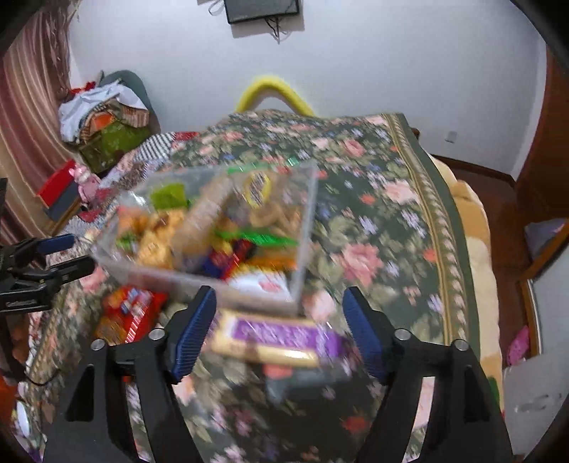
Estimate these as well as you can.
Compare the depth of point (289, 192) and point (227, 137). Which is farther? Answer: Point (227, 137) is more distant.
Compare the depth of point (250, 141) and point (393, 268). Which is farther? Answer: Point (250, 141) is more distant.
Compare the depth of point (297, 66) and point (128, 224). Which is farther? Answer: Point (297, 66) is more distant.
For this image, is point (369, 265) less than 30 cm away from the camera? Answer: yes
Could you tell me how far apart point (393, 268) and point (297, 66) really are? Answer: Roughly 128.1 cm in a straight line.
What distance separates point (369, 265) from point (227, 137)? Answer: About 38.3 cm.
